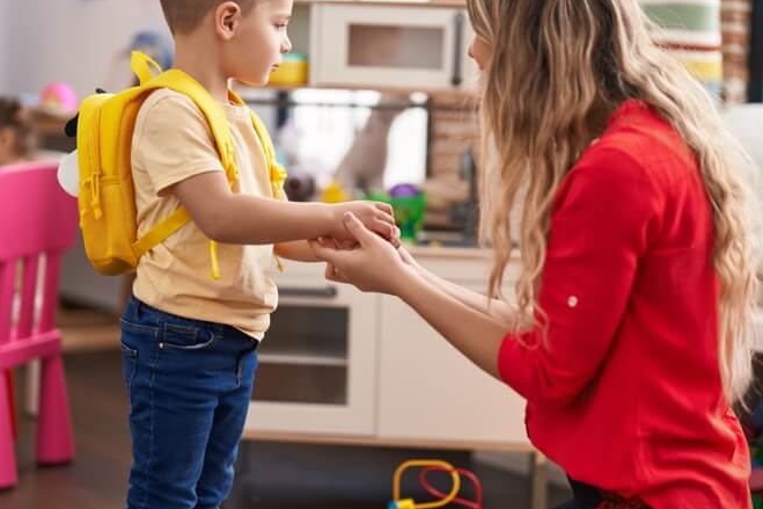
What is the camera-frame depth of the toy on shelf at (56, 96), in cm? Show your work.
Opposite edges: (38, 98), (78, 98)
True size across the view ≈ 16.0 cm
Apparent size = 78 − 38 = 40 px
Focal length ≈ 1320 px
Depth = focal length × true size / apparent size = 1320 × 16.0 / 40 = 528.0 cm
